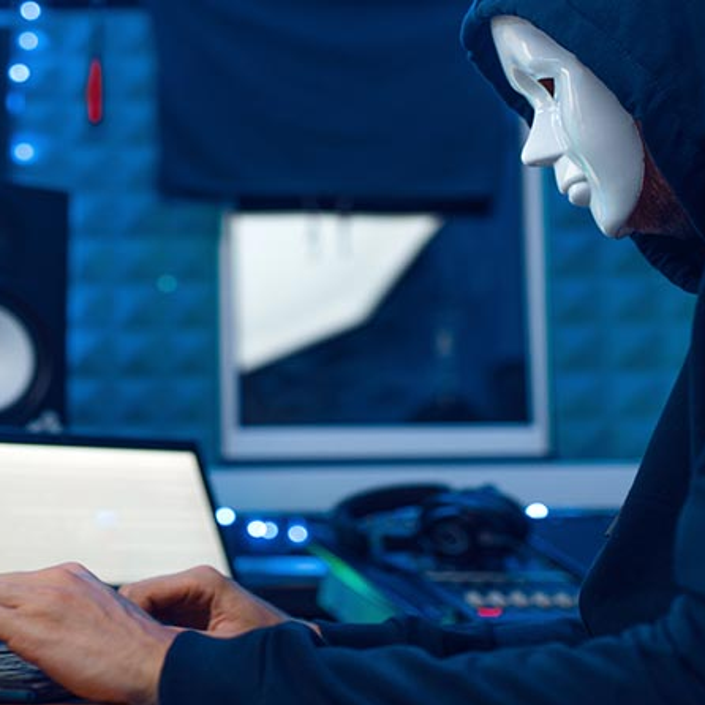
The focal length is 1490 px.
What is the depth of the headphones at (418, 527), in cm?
205.3
